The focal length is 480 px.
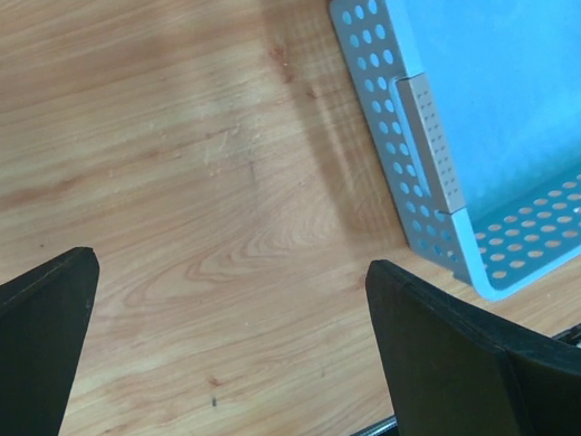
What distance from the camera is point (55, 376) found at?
112 mm

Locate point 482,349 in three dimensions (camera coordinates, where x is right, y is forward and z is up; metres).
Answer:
(0.032, 0.086, -0.022)

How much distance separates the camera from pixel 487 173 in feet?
1.284

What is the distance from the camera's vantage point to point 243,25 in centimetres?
30.2

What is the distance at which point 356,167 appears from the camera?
35.0 centimetres

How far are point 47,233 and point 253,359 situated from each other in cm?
16.4

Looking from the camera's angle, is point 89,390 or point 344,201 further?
point 344,201

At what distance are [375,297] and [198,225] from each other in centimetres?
18.8

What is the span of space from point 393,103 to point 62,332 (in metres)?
0.238

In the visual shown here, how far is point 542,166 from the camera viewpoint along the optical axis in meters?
0.411

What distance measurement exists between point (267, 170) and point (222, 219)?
4.5 cm

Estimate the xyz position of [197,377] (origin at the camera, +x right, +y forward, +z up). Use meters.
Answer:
(-0.065, 0.328, -0.109)

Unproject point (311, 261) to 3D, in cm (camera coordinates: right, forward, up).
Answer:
(1.3, 34.7, -3.0)

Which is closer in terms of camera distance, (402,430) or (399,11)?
(402,430)

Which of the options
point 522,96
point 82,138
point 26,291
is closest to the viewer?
point 26,291

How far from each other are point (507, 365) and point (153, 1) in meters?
0.277

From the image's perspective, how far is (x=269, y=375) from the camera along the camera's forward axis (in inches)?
13.74

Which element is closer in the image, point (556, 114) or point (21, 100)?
point (21, 100)

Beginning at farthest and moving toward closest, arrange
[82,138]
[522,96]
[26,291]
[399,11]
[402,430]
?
1. [522,96]
2. [82,138]
3. [399,11]
4. [402,430]
5. [26,291]

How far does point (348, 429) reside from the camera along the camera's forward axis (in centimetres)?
38.3

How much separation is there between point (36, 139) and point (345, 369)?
0.270 metres

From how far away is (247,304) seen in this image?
334mm

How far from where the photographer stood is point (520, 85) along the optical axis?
391mm
